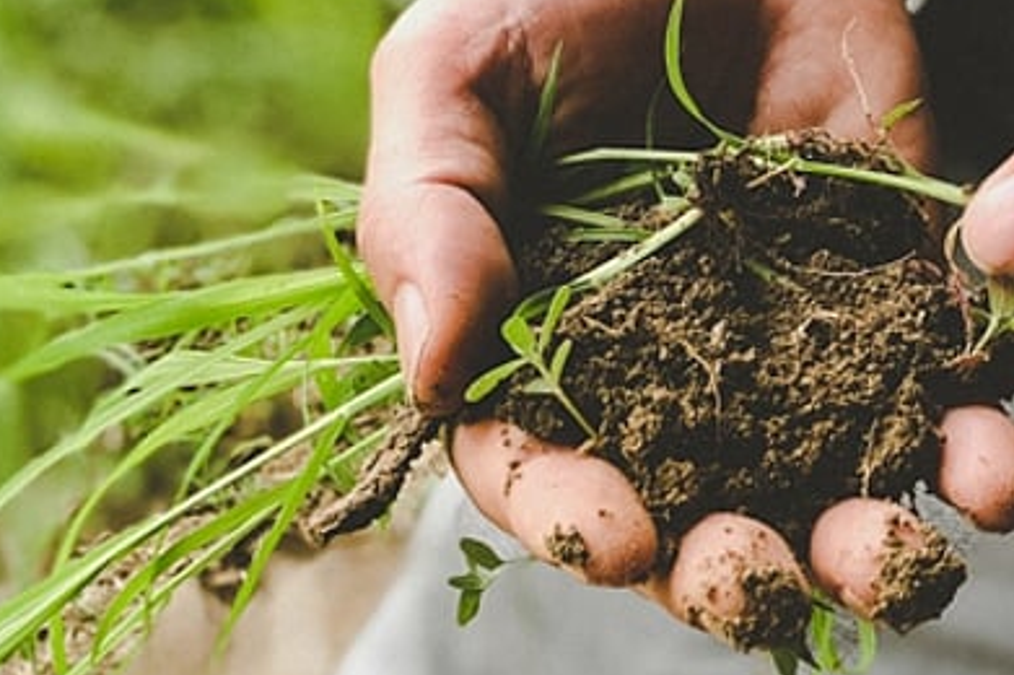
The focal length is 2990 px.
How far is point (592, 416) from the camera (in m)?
0.501
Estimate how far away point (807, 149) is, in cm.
51.8
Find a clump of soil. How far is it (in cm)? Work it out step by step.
Location: (776, 356)
Edges: (527, 284), (1010, 393)
Span in the image = √((1010 − 527)² + (393 − 284)²) = 495 px
True span ≈ 8.3 cm
Distance from the camera = focal length × true span / span in the image = 2990 × 8.3 / 495 = 50.1 cm
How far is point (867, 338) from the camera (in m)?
0.503
